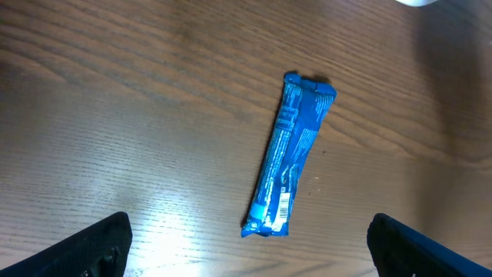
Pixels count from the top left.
Is the long blue foil bar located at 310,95 less than 0.3 m from the gripper's fingertips? (yes/no)
Yes.
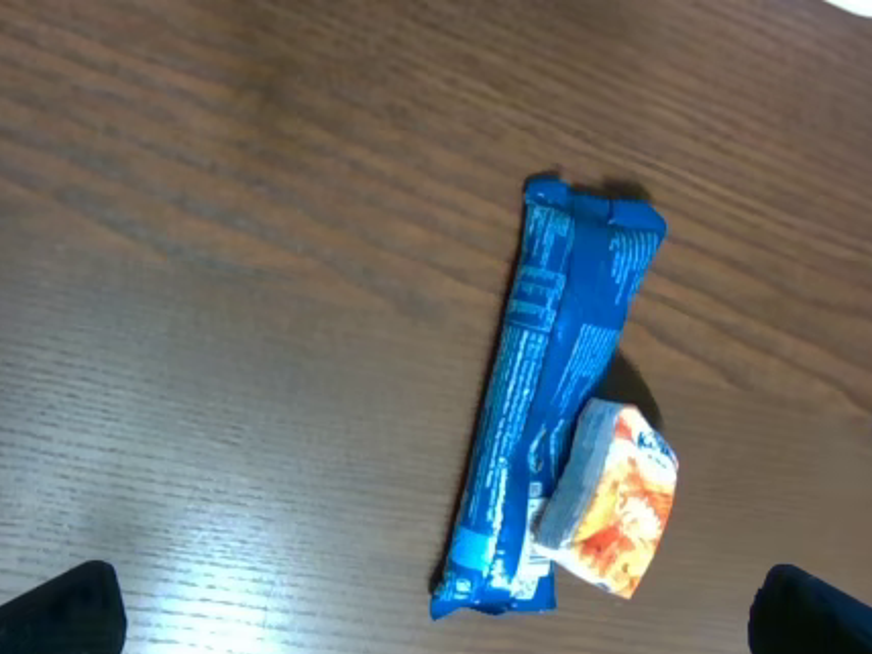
Is the long blue foil bar located at 593,235 less than 0.13 m from the gripper's fingertips? (yes/no)
No.
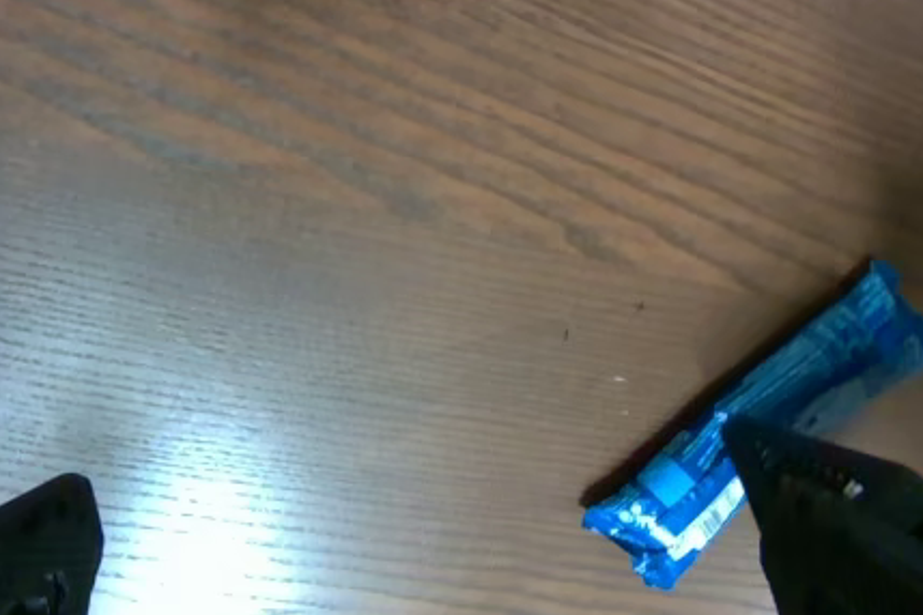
Is the long blue foil bar less than 0.1 m from the gripper's fingertips? (yes/no)
No.
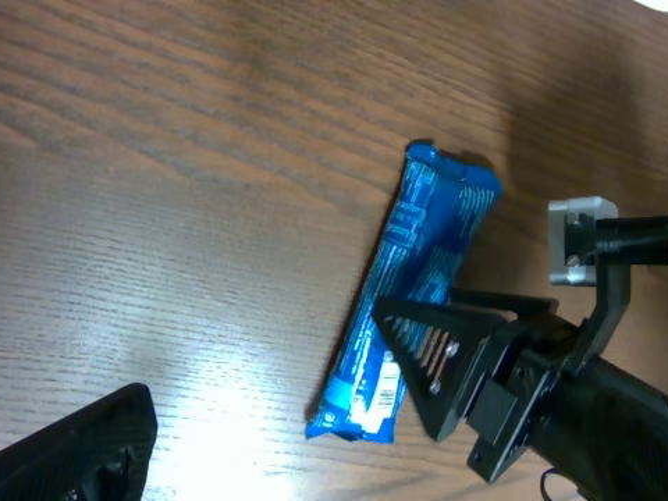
Is the long blue foil bar less than 0.1 m from the gripper's fingertips? (yes/no)
No.
